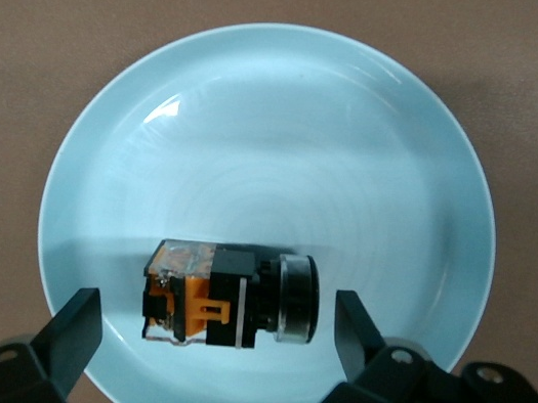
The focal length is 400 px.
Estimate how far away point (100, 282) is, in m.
0.178
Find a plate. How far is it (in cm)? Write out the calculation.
Position in the image: (282, 136)
Edges: (40, 213), (492, 213)
Size in pixels = 492 - 40 = 452 px
Actual size ≈ 18.1 cm
Depth = focal length × actual size / size in pixels = 400 × 18.1 / 452 = 16.0 cm
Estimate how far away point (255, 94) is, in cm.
16.5
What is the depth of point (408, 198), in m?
0.169
